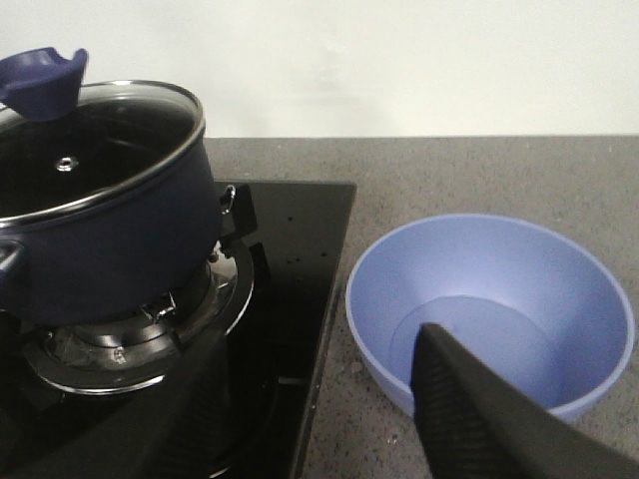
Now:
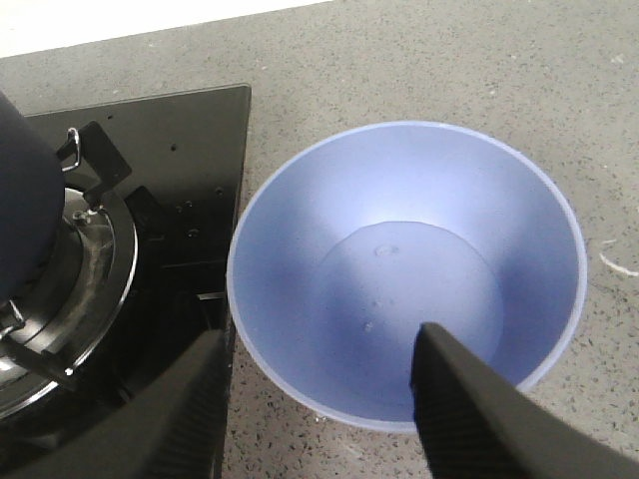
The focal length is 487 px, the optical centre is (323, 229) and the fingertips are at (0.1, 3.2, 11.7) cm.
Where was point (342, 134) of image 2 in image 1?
[434, 218]
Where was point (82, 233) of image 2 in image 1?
[211, 268]
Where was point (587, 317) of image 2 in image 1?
[631, 387]
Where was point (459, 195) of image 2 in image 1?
[529, 281]
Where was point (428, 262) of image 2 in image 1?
[497, 333]
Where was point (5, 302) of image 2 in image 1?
[167, 292]
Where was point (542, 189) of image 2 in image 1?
[599, 276]
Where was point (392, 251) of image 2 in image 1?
[466, 319]
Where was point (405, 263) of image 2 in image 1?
[477, 330]
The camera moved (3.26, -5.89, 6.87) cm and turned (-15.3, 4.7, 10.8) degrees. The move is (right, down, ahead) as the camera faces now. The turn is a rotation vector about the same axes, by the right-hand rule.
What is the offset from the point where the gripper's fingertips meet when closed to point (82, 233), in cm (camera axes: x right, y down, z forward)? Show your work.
Same point in image 1: (211, 268)
Lens distortion: small
With the camera's turn undone = (211, 268) rotated by (15.3, -4.7, -10.8) degrees = (164, 162)
Shift in x = 164 - 82 = 82 px
Pixels from centre = 164 - 323 = -159 px
Depth = (focal length · move right - pixels from centre · move ahead) / shift = (487 · 3.26 - (-159) · 6.87) / 82 = (1587.62 - (-1092.33)) / 82 = 2679.95 / 82 = 32.7 cm
Right of the camera ≈ -16.0 cm
Down from the camera ≈ 0.2 cm
Offset = (right, down, depth) - fingertips = (-16.0, 0.2, 32.7) - (0.1, 3.2, 11.7) = (-16.1, -3.0, 21.0) cm
Would the fingertips close on that exact spot? no
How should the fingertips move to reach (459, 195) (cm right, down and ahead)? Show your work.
Same point in image 1: (529, 281)
Lens distortion: small
With the camera's turn undone = (529, 281) rotated by (15.3, -4.7, -10.8) degrees = (480, 116)
Shift in y = 116 - 195 = -79 px
Pixels from centre = 116 - 229 = -113 px
Depth = (focal length · move down - pixels from centre · move ahead) / shift = (487 · (-5.89) - (-113) · 6.87) / (-79) = (-2868.43 - (-776.31)) / (-79) = -2092.12 / (-79) = 26.5 cm
Right of the camera = (x - centre x) · depth / focal length = (459 - 323) · 26.5 / 487 = 7.4 cm
Down from the camera = (y - centre y) · depth / focal length = (195 - 229) · 26.5 / 487 = -1.9 cm
Offset = (right, down, depth) - fingertips = (7.4, -1.9, 26.5) - (0.1, 3.2, 11.7) = (7.3, -5.1, 14.8) cm
Would the fingertips close on that exact spot? no
